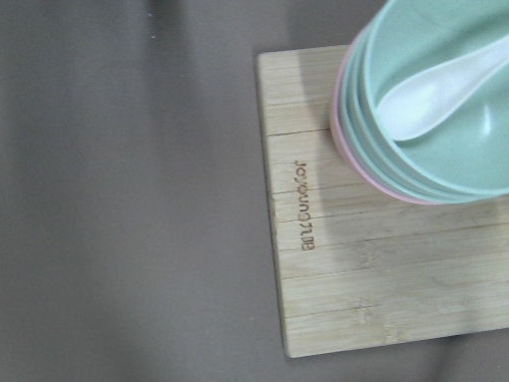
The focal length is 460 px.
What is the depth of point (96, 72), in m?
0.363
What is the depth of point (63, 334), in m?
0.369
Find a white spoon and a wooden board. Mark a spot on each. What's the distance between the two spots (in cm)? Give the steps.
White spoon: pixel (428, 97), depth ≈ 29.3 cm
Wooden board: pixel (376, 270), depth ≈ 36.6 cm
Gap across the image ≈ 11.4 cm
Depth gap = 36.6 - 29.3 = 7.3 cm
Distance = √(gap across the image² + depth gap²) = √(11.4² + 7.3²) = 13.5 cm
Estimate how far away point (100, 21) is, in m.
0.361
